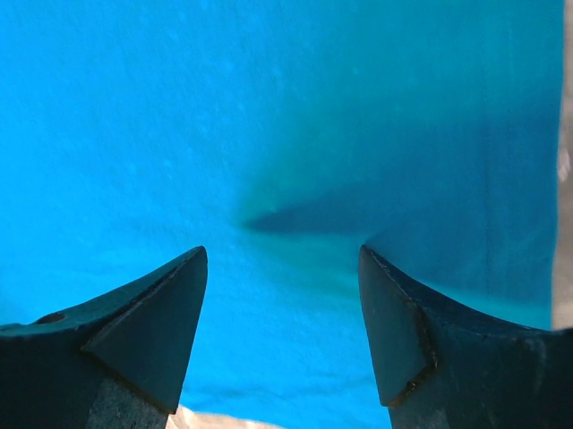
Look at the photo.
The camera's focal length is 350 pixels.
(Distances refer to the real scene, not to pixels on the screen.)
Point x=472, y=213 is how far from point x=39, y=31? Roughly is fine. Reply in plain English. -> My estimate is 20 cm.
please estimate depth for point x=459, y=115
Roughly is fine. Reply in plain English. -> Roughly 11 cm.
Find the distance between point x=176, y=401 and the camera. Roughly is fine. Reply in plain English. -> That's 11 cm.
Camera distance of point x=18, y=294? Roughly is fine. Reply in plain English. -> 27 cm or so.
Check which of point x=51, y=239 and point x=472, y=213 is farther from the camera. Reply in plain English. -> Point x=51, y=239.
